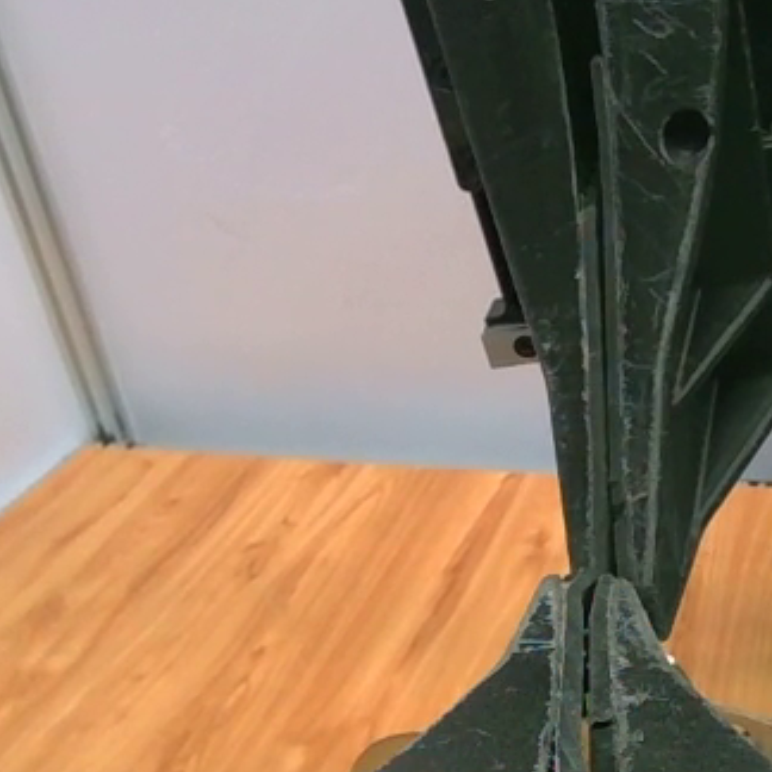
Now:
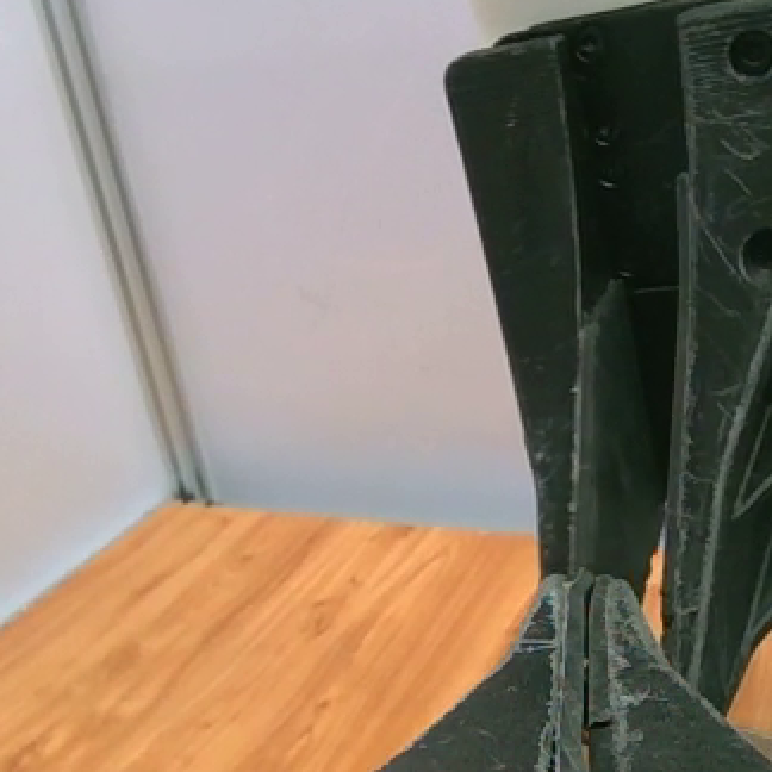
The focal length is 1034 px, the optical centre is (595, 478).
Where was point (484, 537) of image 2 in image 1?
[420, 472]
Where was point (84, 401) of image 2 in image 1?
out of view
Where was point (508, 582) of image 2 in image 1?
[446, 517]
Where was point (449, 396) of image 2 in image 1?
[377, 328]
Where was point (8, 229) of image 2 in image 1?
out of view
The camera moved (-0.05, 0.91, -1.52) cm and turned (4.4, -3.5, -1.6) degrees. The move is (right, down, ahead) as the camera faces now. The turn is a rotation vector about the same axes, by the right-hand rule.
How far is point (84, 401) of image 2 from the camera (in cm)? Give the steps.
Same point in image 1: out of view, so can't triangulate
Depth by eye ~ 98.6 cm
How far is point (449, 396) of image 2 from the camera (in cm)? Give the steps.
Same point in image 1: (377, 328)
Lens distortion: small
Without the rotation = (377, 328) rotated by (-4.4, 3.5, 1.6) degrees = (447, 404)
Parallax in y = 404 - 396 = 8 px, too small to triangulate
Depth by eye ~ 99.1 cm
